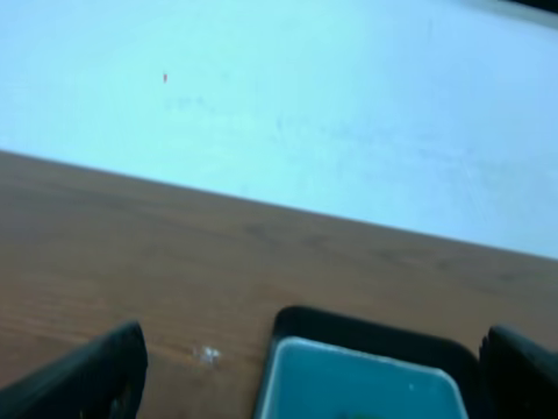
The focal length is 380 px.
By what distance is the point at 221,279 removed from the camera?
1.406 feet

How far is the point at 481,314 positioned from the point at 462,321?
0.131ft

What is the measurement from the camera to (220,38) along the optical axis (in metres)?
0.523

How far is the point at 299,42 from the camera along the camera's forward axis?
51.9 centimetres

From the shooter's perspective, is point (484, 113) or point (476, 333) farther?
point (484, 113)

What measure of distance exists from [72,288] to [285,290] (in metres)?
0.211

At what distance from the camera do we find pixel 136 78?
553 millimetres

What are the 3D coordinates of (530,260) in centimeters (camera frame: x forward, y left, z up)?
(61.9, -44.0, -8.9)

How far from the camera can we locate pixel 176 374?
309 mm

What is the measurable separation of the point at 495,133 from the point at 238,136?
0.396 m

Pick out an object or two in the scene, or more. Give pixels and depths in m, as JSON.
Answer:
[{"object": "rectangular teal tray", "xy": [358, 367], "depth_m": 0.332}]

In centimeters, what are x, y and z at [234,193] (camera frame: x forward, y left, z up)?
(62.1, 7.1, 2.5)

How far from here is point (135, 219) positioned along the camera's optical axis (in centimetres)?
51.0

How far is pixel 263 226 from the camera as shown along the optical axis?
55.3 centimetres

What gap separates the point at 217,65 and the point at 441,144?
0.353 meters

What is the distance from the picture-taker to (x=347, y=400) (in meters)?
0.299

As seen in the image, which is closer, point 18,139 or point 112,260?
point 112,260
